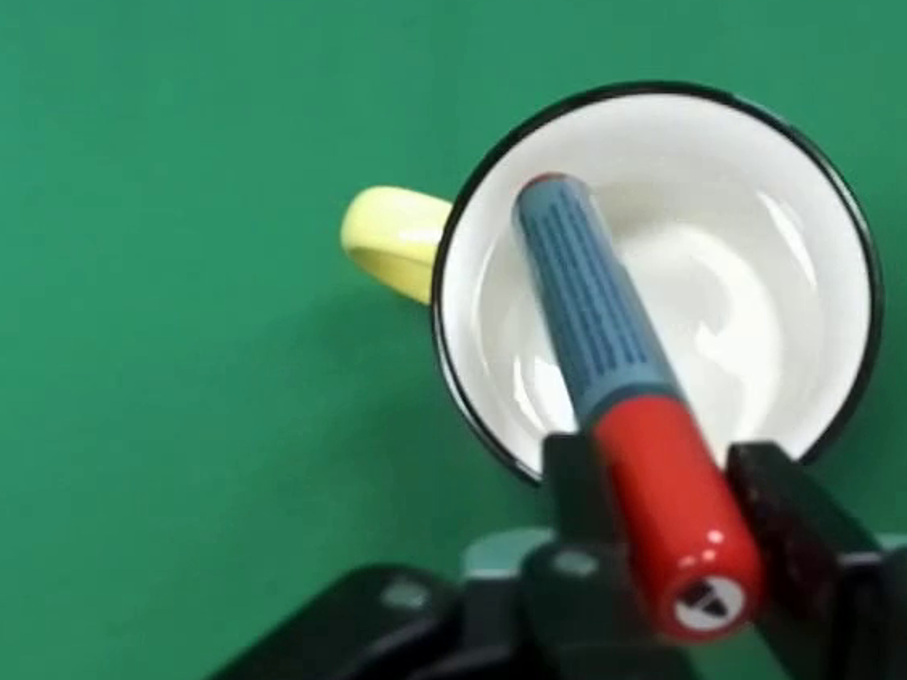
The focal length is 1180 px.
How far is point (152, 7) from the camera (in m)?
0.367
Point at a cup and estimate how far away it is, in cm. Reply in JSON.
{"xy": [725, 203], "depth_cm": 24.9}
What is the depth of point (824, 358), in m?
0.241
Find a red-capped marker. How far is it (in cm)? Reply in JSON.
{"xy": [696, 566], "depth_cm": 14.5}
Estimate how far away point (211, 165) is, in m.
0.357
